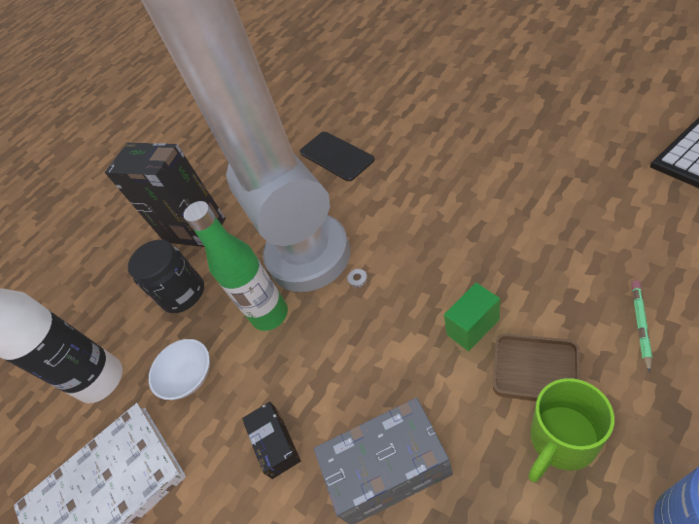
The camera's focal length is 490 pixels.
How far does the bowl at column 179, row 369 sit from the pencil at column 642, row 324? No need to be exact. Say it as you would aloud.

sixty-two centimetres

What's the as-the-crow-flies distance from the box at column 161, row 189 to pixel column 168, row 381? No need to be exact. Say it as you would aloud.

twenty-eight centimetres

Give me the range from the camera to the box at column 161, row 189. No need to be exact. Say it as you would aloud.

seventy-four centimetres

From the camera, how far is the bowl at column 179, row 369? No need to be exact. Say it as you would aloud.

seventy-one centimetres

